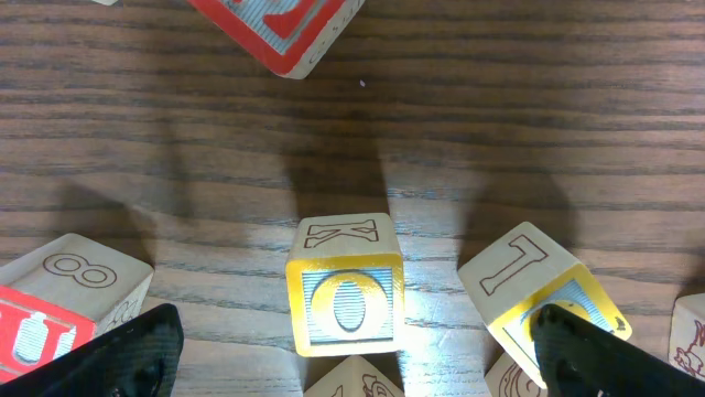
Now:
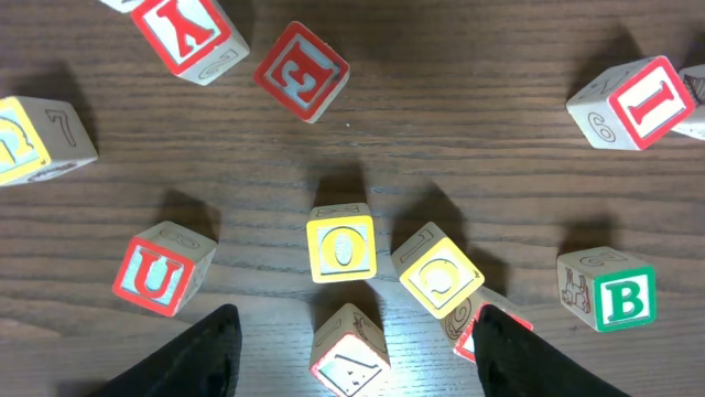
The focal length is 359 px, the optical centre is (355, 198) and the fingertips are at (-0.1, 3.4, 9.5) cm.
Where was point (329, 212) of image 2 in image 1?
[328, 235]
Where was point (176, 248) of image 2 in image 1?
[64, 296]
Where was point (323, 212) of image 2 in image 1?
[317, 234]
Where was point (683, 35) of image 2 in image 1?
out of view
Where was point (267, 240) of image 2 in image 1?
[230, 265]
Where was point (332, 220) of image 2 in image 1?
[329, 258]
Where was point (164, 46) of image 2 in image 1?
out of view
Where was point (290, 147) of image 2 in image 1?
[263, 119]
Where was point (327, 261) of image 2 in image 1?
[322, 323]
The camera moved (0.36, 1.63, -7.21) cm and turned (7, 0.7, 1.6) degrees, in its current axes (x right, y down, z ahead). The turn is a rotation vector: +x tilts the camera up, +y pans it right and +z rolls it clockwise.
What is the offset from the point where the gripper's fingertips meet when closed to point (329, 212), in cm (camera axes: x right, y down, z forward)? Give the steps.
Same point in image 1: (328, 235)
Lens distortion: small
Without the rotation = (328, 235) rotated by (-7, -0.7, -1.6) degrees = (325, 281)
Disparity in y = 281 − 212 = 69 px
Pixels from centre = 281 − 198 = 83 px
Depth = (focal length × move down − pixels from centre × move ahead) / disparity = (359 × 1.63 − 83 × (-7.21)) / 69 = (585.17 − (-598.43)) / 69 = 1183.6 / 69 = 17.2 cm
Right of the camera = (x − centre x) × depth / focal length = (329 − 355) × 17.2 / 359 = -1.2 cm
Down from the camera = (y − centre y) × depth / focal length = (212 − 198) × 17.2 / 359 = 0.7 cm
From the fingertips = (right, down, depth) − fingertips = (-1.2, 0.7, 17.2) − (-0.1, 3.4, 9.5) = (-1.1, -2.7, 7.7) cm
Between the fingers? no
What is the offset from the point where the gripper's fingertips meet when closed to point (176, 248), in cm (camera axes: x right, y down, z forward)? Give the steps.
Same point in image 1: (64, 296)
Lens distortion: small
Without the rotation = (64, 296) rotated by (-7, -0.7, -1.6) degrees = (47, 355)
Disparity in x = 47 − 176 = -129 px
Pixels from centre = 47 − 355 = -308 px
Depth = (focal length × move right − pixels from centre × move ahead) / disparity = (359 × 0.36 − (-308) × (-7.21)) / (-129) = (129.24 − 2220.68) / (-129) = -2091.44 / (-129) = 16.2 cm
Right of the camera = (x − centre x) × depth / focal length = (176 − 355) × 16.2 / 359 = -8.1 cm
Down from the camera = (y − centre y) × depth / focal length = (248 − 198) × 16.2 / 359 = 2.3 cm
From the fingertips = (right, down, depth) − fingertips = (-8.1, 2.3, 16.2) − (-0.1, 3.4, 9.5) = (-8.0, -1.1, 6.7) cm
Between the fingers? no
